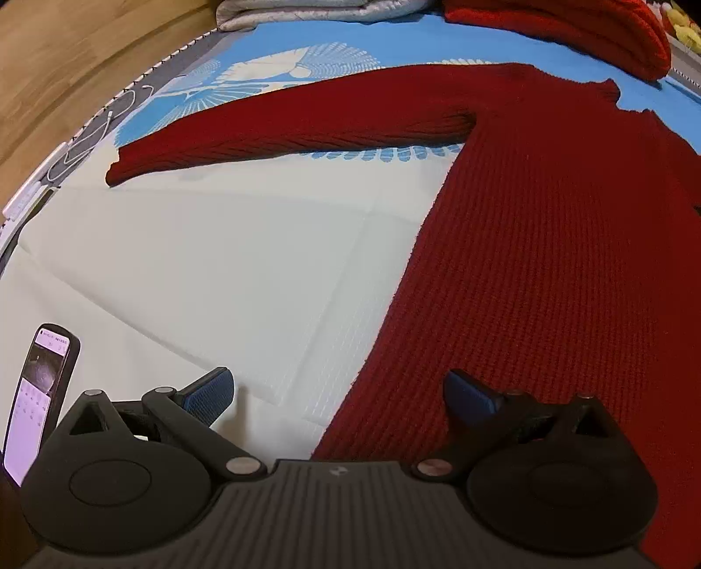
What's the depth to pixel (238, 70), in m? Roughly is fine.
approx. 0.41 m
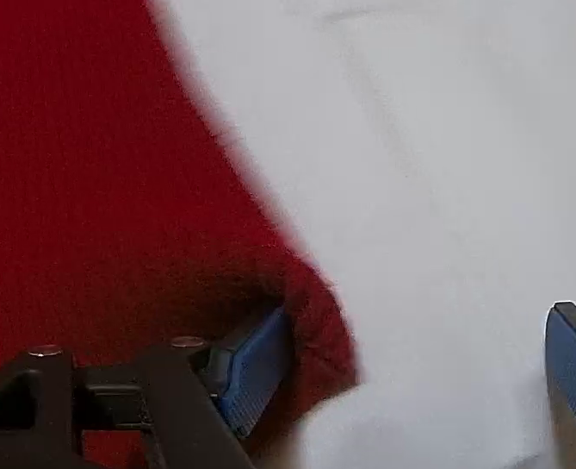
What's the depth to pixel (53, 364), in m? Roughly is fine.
approx. 0.09 m
